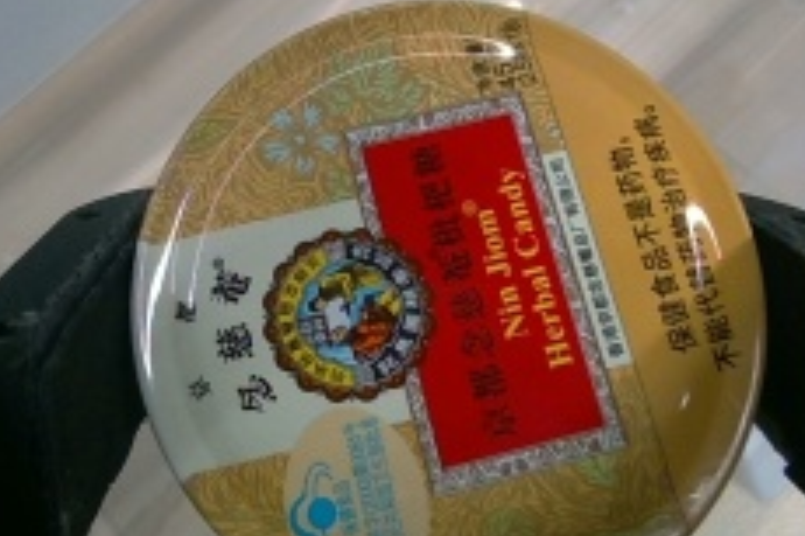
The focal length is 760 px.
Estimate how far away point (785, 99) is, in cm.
25.4
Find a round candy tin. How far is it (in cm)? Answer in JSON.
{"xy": [453, 303], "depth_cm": 8.0}
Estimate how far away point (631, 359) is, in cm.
7.9
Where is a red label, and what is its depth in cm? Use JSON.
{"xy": [505, 373], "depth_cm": 7.8}
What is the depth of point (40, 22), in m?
0.271
